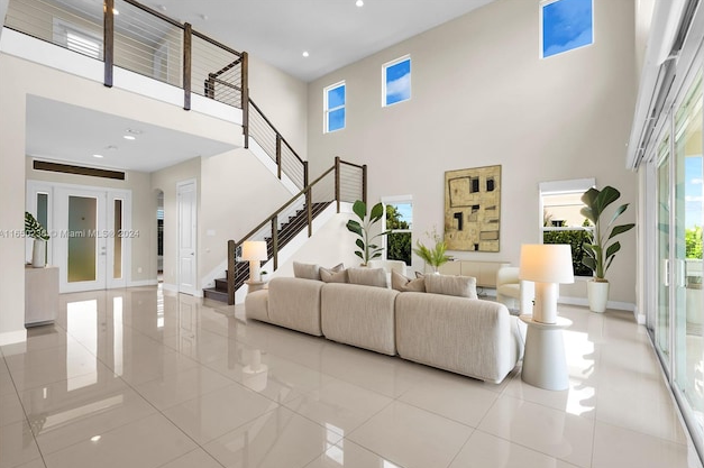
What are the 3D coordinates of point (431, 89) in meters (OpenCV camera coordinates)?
(1.84, -3.33, 7.88)

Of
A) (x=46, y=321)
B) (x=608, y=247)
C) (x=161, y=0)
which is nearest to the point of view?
(x=46, y=321)

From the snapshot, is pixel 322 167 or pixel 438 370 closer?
pixel 438 370

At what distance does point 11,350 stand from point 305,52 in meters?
8.26

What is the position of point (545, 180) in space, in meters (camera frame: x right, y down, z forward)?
(3.60, -1.00, 6.37)

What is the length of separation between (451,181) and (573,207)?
2323 mm

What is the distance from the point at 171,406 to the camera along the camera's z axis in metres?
2.49

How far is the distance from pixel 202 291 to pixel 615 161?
7972 millimetres

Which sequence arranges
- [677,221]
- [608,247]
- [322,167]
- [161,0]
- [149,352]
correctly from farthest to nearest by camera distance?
[322,167] > [161,0] > [608,247] > [149,352] > [677,221]

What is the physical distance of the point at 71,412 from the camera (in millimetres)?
2429

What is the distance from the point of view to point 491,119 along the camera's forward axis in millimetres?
7014

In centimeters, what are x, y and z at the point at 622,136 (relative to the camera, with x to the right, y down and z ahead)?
(447, -161, 563)

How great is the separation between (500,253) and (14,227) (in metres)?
7.49

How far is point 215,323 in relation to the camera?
4.90 meters

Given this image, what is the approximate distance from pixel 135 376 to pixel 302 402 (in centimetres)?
162

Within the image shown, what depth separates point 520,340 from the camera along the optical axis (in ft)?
10.6

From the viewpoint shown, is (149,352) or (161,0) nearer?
(149,352)

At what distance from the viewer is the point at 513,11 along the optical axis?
6.77 meters

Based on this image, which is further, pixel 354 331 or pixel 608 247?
pixel 608 247

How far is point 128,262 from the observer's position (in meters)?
8.48

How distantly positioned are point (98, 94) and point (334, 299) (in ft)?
14.0

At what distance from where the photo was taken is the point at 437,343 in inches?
121

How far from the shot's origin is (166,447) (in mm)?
2013
